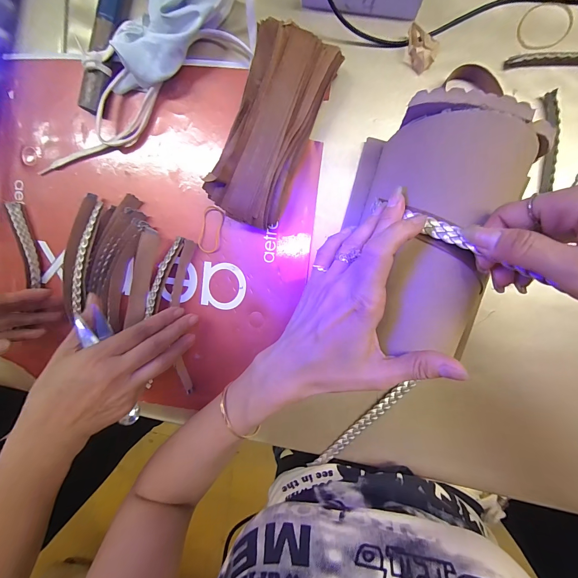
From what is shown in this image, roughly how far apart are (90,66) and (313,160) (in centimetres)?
25.9

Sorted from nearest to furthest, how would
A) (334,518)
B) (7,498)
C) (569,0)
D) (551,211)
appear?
(551,211)
(334,518)
(7,498)
(569,0)

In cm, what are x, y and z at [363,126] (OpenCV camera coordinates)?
(8.1, -17.5, 31.0)

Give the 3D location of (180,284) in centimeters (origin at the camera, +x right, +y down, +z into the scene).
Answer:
(-12.9, -0.5, 34.1)

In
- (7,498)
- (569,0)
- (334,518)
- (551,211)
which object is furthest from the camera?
(569,0)

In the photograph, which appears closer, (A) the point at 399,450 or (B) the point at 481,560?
(B) the point at 481,560

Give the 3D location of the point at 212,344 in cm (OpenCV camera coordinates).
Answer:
(-9.3, 6.8, 35.2)

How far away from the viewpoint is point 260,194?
293 millimetres

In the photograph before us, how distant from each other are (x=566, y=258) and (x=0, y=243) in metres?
0.561

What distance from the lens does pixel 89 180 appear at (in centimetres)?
34.6

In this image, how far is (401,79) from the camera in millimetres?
302

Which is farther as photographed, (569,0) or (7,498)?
(569,0)

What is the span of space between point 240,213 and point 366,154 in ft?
0.488

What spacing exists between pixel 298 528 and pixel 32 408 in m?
0.239

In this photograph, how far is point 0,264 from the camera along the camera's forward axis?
1.213 feet

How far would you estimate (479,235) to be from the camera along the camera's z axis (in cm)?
18.1

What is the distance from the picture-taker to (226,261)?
34.2 centimetres

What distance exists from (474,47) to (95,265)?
0.471m

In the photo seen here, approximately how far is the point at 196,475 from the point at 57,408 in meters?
0.133

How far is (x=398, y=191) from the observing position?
220 millimetres

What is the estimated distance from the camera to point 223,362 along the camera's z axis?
1.151 ft

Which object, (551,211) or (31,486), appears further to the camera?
(31,486)

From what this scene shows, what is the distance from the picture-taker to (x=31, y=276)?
13.93 inches
